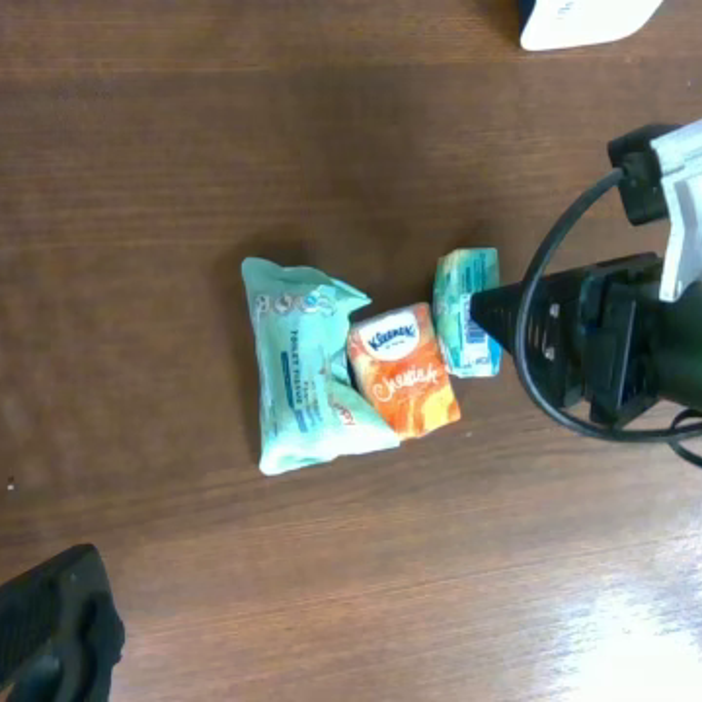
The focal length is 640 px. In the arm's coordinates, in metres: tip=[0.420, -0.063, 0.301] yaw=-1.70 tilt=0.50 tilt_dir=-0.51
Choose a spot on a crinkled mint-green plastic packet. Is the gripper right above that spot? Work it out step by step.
Crinkled mint-green plastic packet: at (322, 426)
Going straight down, the gripper lands at: (330, 413)
Offset right in the image ~ -0.004 m
Offset up in the image ~ -0.008 m
Image right, in the arm's axes = (cos(yaw), sin(yaw)) = (cos(-1.70), sin(-1.70)) = (-0.129, -0.992)
Image up, in the arm's axes = (-sin(yaw), cos(yaw)) = (0.992, -0.129)
Move = offset right * image right + offset up * image up = -0.004 * (-0.129, -0.992) + (-0.008) * (0.992, -0.129) = (-0.007, 0.005) m
Target = tip + move = (0.420, -0.063) + (-0.007, 0.005) = (0.413, -0.058) m
Length of the move = sqrt((-0.007)**2 + 0.005**2) = 0.009 m
Lined up (within 0.02 m)? 0.009 < 0.02, so yes
